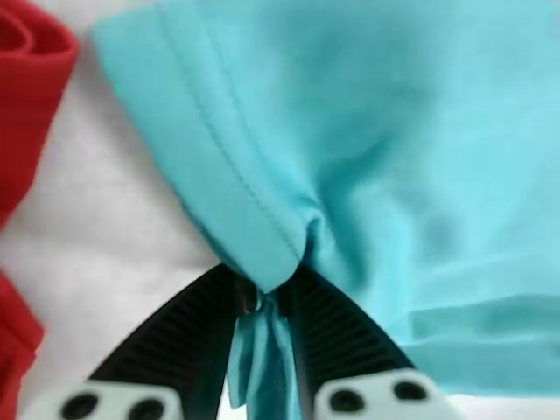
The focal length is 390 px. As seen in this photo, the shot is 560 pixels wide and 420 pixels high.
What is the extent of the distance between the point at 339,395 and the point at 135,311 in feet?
0.207

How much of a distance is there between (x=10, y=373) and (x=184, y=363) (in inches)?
2.38

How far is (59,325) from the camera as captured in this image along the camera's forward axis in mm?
112

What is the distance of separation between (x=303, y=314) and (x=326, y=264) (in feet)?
0.086

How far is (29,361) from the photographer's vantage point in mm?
113

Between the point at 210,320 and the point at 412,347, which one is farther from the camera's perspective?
the point at 412,347

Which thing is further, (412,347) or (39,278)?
(412,347)

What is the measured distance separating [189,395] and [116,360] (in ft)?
0.059

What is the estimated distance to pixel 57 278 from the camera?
0.098 m

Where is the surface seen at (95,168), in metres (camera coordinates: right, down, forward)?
(-0.037, -0.008, 0.081)

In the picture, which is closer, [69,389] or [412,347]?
[69,389]

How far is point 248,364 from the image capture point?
13.2 centimetres

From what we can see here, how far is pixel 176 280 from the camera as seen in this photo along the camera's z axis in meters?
0.104

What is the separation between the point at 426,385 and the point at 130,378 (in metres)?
0.059

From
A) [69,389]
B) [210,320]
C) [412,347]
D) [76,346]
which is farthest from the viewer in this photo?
[412,347]

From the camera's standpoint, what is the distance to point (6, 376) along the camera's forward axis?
110 millimetres

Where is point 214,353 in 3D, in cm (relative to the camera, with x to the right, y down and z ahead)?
(-1.5, 3.3, 9.1)

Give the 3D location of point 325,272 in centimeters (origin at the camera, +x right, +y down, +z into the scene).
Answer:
(1.4, 2.0, 12.3)

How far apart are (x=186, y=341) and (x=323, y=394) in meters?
0.035

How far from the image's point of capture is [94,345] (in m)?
0.120

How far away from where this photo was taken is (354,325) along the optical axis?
94mm

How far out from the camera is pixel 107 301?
0.349 ft

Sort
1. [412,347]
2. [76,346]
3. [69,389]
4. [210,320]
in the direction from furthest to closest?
[412,347] > [76,346] > [210,320] > [69,389]
